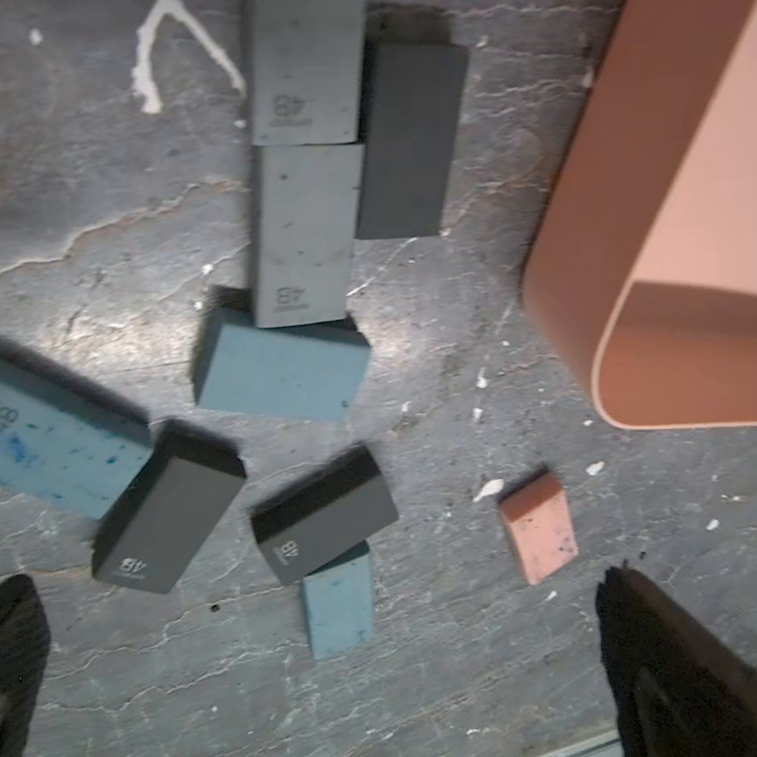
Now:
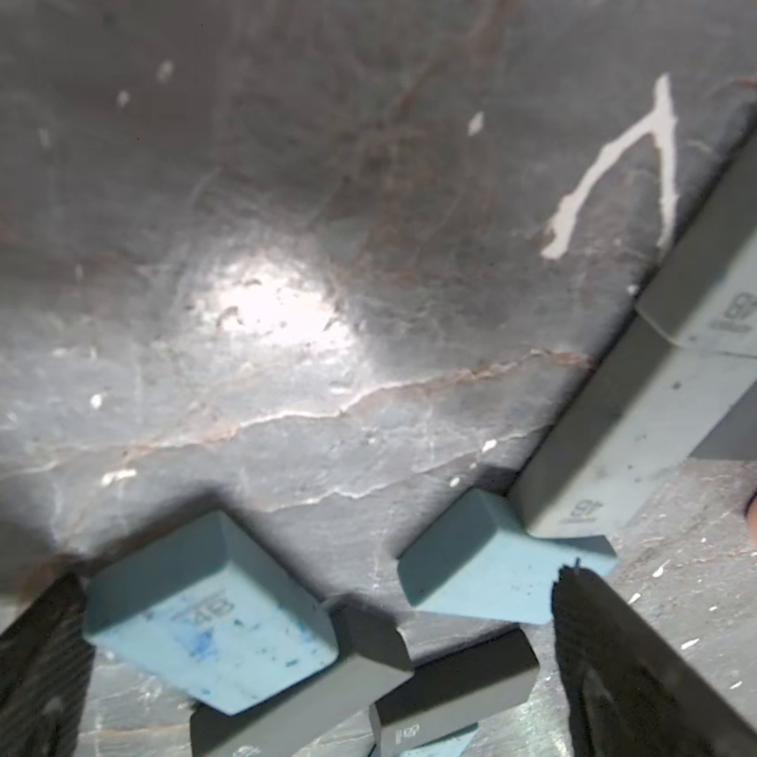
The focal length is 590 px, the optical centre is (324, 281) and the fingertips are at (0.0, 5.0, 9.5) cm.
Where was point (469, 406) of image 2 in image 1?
[165, 237]
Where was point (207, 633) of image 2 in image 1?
[14, 439]
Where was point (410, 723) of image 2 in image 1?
[284, 539]
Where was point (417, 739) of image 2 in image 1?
[306, 562]
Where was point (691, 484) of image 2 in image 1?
[438, 284]
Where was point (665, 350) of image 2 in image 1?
[259, 153]
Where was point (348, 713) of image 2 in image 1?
[211, 522]
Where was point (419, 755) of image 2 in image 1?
[322, 583]
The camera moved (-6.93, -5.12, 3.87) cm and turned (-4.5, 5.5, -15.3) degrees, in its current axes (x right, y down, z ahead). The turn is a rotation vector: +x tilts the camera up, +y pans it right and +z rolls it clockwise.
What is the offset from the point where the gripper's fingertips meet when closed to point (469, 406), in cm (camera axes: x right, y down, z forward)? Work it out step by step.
Same point in image 1: (165, 237)
Lens distortion: small
Without the rotation = (165, 237) rotated by (4.5, -5.5, 15.3) degrees = (125, 138)
Disparity in x = 125 - 469 = -344 px
Pixels from centre = 125 - 324 = -199 px
Depth = (focal length * move right - pixels from centre * move ahead) / disparity = (590 * (-6.93) - (-199) * 3.87) / (-344) = (-4088.7 - (-770.13)) / (-344) = -3318.57 / (-344) = 9.6 cm
Right of the camera = (x - centre x) * depth / focal length = (469 - 324) * 9.6 / 590 = 2.4 cm
Down from the camera = (y - centre y) * depth / focal length = (406 - 281) * 9.6 / 590 = 2.0 cm
From the fingertips = (right, down, depth) - fingertips = (2.4, 2.0, 9.6) - (0.0, 5.0, 9.5) = (2.4, -3.0, 0.1) cm
Between the fingers? no
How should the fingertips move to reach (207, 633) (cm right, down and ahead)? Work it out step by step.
Same point in image 1: (14, 439)
Lens distortion: small
Without the rotation = (14, 439) rotated by (4.5, -5.5, 15.3) degrees = (-84, 300)
Disparity in y = 300 - 633 = -333 px
Pixels from centre = 300 - 281 = 19 px
Depth = (focal length * move down - pixels from centre * move ahead) / disparity = (590 * (-5.12) - 19 * 3.87) / (-333) = (-3020.8 - 73.53) / (-333) = -3094.33 / (-333) = 9.3 cm
Right of the camera ≈ -1.8 cm
Down from the camera ≈ 5.2 cm
From the fingertips = (right, down, depth) - fingertips = (-1.8, 5.2, 9.3) - (0.0, 5.0, 9.5) = (-1.8, 0.2, -0.2) cm
Between the fingers? yes
